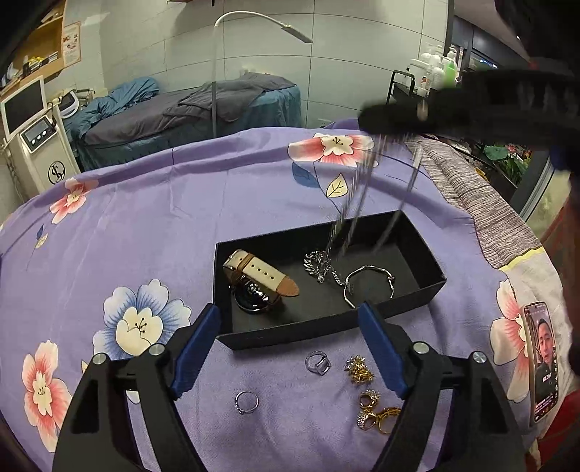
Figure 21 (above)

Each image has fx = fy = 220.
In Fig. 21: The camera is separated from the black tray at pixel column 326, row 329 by 17.0 cm.
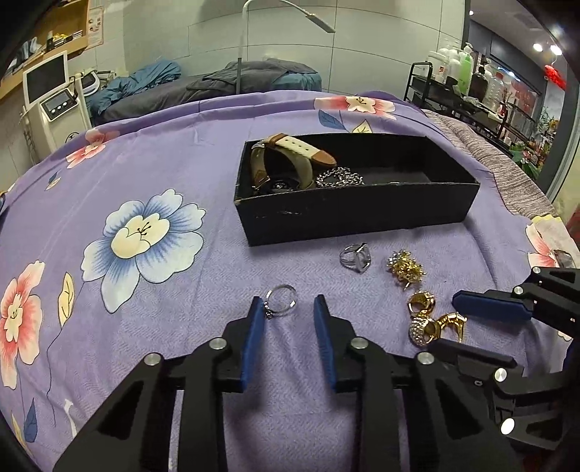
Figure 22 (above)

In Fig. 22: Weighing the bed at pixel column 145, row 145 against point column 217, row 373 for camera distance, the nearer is point column 217, row 373.
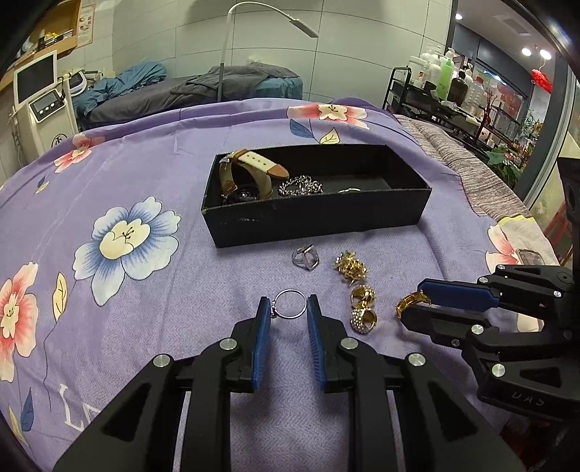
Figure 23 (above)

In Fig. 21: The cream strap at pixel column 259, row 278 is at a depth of 16.3 cm.
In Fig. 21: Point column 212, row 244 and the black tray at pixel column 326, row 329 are 16.9 cm apart.
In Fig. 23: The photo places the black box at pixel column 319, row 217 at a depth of 17.5 cm.
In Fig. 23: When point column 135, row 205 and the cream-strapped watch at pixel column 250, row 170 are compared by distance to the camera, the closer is the cream-strapped watch at pixel column 250, row 170.
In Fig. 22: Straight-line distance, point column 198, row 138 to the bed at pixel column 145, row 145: 11.3 cm.
